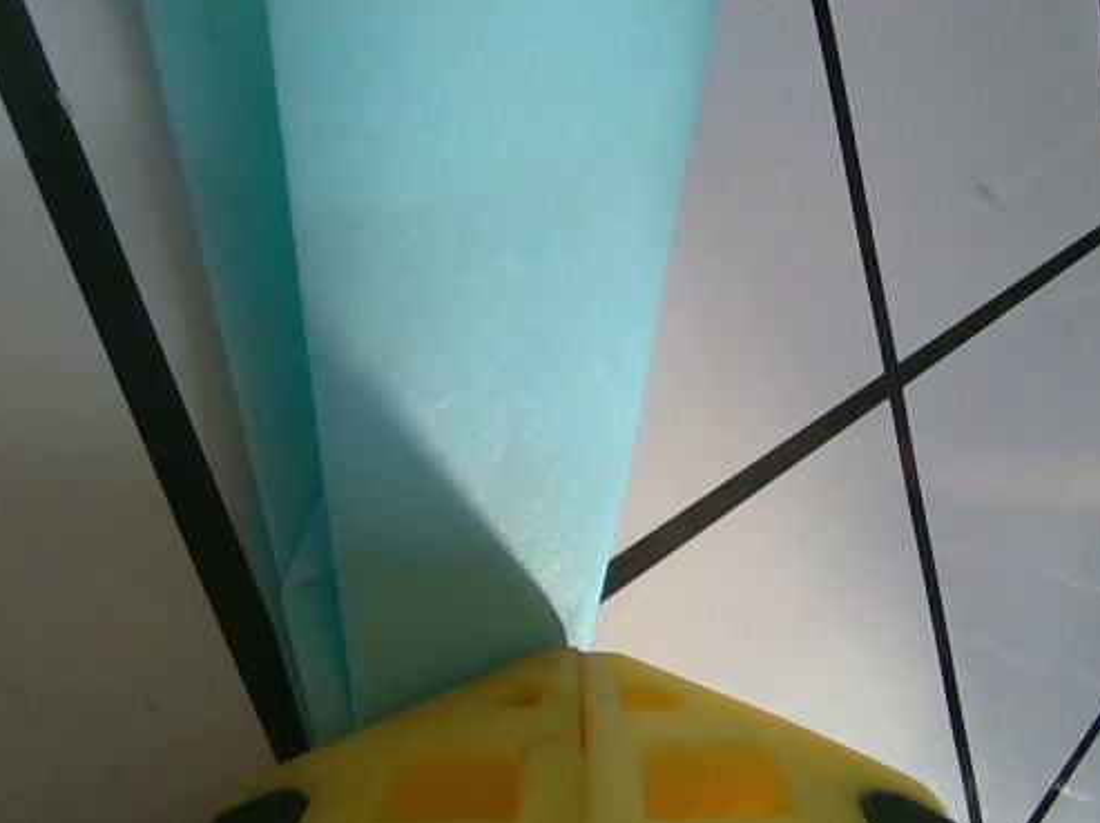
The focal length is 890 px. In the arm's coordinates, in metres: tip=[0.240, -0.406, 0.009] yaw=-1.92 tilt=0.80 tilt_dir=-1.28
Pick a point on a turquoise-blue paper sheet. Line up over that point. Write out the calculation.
Turquoise-blue paper sheet: at (433, 47)
Where the gripper would land: (552, 691)
Error right in the picture ~ -0.016 m
Error up in the picture ~ 0.064 m
Picture right, in the arm's axes = (cos(yaw), sin(yaw)) = (cos(-1.92), sin(-1.92)) = (-0.342, -0.940)
Picture up, in the arm's axes = (-sin(yaw), cos(yaw)) = (0.940, -0.342)
Move = error right * picture right + error up * picture up = -0.016 * (-0.342, -0.940) + 0.064 * (0.940, -0.342) = (0.066, -0.007) m
New position = tip + move = (0.240, -0.406) + (0.066, -0.007) = (0.306, -0.413) m
Distance to move = sqrt(0.066**2 + (-0.007)**2) = 0.066 m
Lined up to begin with (within 0.02 m)? 0.066 >= 0.02, so no
